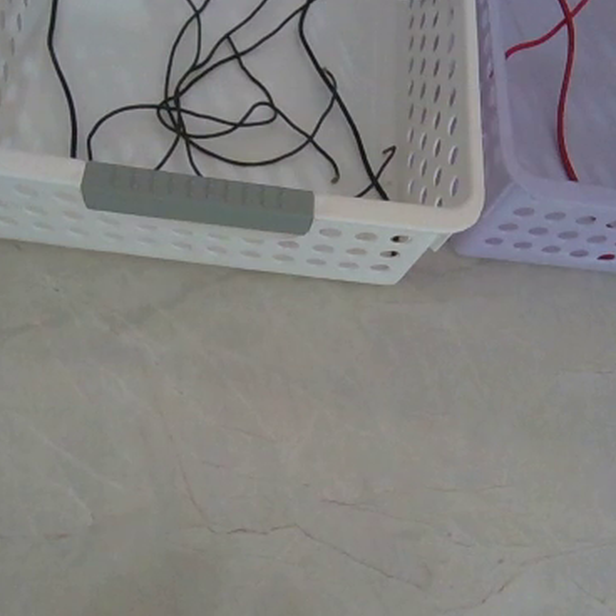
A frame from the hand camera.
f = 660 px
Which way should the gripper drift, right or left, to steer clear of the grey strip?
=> Right
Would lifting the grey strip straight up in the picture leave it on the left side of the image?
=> Yes
